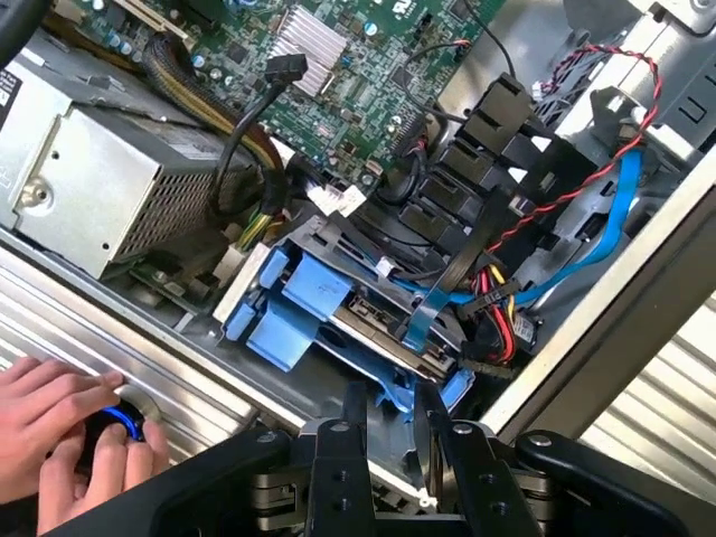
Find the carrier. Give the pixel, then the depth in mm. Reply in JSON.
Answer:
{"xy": [279, 319], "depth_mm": 211}

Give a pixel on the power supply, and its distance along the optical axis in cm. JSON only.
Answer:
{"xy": [101, 167], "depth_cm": 18.8}

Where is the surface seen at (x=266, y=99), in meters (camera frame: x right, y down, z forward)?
(-0.051, -0.097, 0.244)

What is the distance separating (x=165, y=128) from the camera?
248 mm

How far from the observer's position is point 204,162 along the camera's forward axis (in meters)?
0.239

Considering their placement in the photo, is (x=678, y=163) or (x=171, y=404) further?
(x=171, y=404)

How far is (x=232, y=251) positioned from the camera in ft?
0.851

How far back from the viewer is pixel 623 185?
0.192 meters

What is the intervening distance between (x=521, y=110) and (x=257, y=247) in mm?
162

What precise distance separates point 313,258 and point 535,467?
132 millimetres

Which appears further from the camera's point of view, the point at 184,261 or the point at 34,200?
the point at 184,261

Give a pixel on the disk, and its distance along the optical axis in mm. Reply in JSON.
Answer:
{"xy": [374, 319], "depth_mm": 214}

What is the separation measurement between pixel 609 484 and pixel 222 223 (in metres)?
0.301

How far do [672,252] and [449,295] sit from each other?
0.099 m

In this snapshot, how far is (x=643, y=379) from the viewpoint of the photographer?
1.260 feet

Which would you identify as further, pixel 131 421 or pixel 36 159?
pixel 131 421

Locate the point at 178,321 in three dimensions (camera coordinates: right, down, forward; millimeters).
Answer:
(-91, 25, 223)

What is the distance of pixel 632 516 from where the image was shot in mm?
83

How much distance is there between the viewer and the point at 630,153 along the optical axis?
0.647 feet

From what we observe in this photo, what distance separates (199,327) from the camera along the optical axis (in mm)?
230

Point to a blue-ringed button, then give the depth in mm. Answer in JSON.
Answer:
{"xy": [133, 426], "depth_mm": 375}
